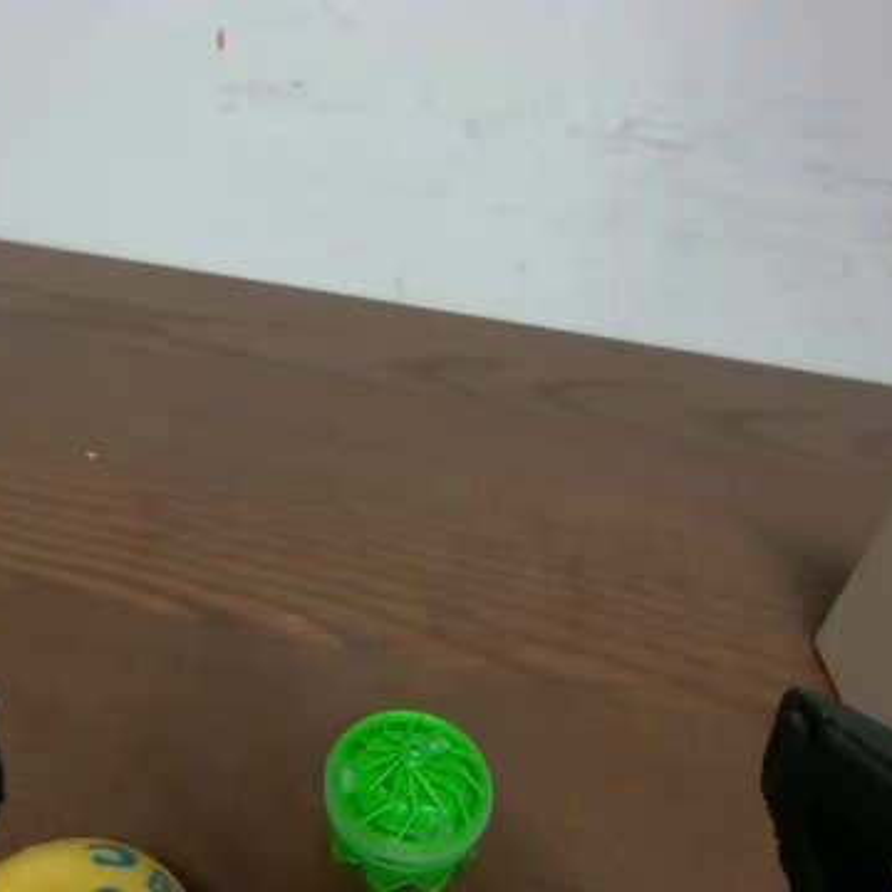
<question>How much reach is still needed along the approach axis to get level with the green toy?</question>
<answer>10.0 centimetres.</answer>
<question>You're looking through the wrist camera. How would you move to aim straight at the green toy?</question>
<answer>Right: 1.1 centimetres and down: 12.2 centimetres.</answer>
